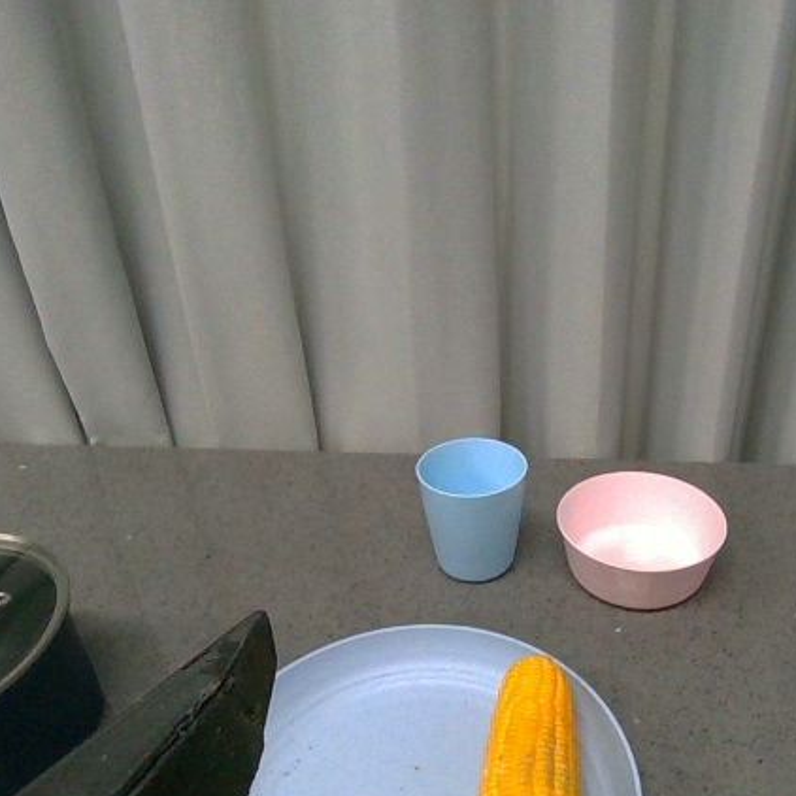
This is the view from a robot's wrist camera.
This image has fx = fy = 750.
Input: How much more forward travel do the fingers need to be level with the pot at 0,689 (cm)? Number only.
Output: 17.8
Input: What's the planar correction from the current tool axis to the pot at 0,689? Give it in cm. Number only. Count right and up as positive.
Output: (-25.1, -20.4)
